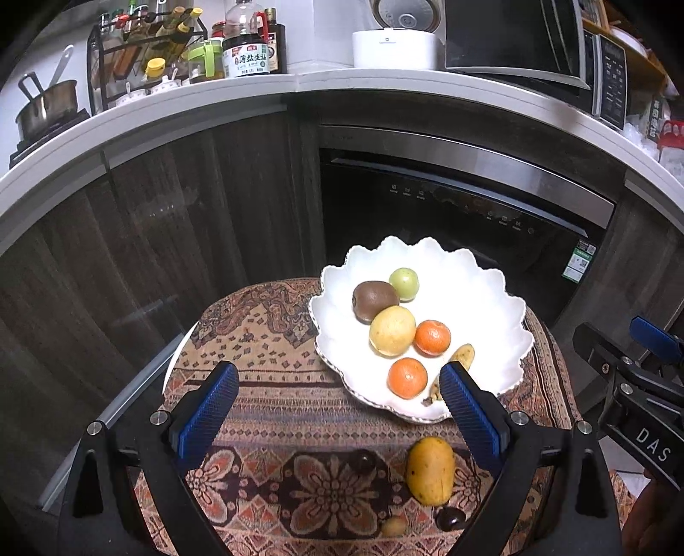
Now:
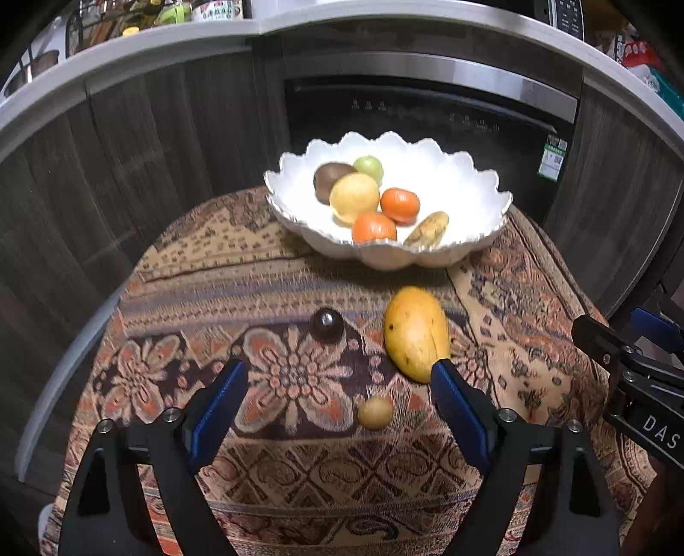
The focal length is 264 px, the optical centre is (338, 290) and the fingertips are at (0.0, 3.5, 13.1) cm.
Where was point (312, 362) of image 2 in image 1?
[349, 486]
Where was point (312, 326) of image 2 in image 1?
[350, 460]
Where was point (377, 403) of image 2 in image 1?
[395, 520]
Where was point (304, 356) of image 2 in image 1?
[343, 482]
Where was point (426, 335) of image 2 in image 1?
[437, 480]
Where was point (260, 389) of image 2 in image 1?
[309, 504]
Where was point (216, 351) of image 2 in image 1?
[270, 472]
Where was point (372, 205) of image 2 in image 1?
[408, 344]
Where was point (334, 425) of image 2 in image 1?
[363, 531]
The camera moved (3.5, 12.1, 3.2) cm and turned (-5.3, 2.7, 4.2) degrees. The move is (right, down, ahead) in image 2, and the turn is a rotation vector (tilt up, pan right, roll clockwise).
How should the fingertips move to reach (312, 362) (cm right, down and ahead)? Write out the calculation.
In image 1: (349, 486)
Lens distortion: too large to triangulate
Estimated depth ≈ 19.7 cm
Right of the camera = (x - centre x) × depth / focal length = (312 - 338) × 19.7 / 264 = -1.9 cm
Down from the camera = (y - centre y) × depth / focal length = (362 - 290) × 19.7 / 264 = 5.4 cm
Offset = (right, down, depth) - fingertips = (-1.9, 5.4, 19.7) - (0.0, 3.5, 13.1) = (-1.9, 1.9, 6.6) cm
Between the fingers? no
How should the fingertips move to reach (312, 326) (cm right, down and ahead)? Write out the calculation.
In image 1: (350, 460)
Lens distortion: too large to triangulate
Estimated depth ≈ 20.3 cm
Right of the camera = (x - centre x) × depth / focal length = (312 - 338) × 20.3 / 264 = -2.0 cm
Down from the camera = (y - centre y) × depth / focal length = (326 - 290) × 20.3 / 264 = 2.8 cm
Offset = (right, down, depth) - fingertips = (-2.0, 2.8, 20.3) - (0.0, 3.5, 13.1) = (-2.0, -0.7, 7.2) cm
Between the fingers? no
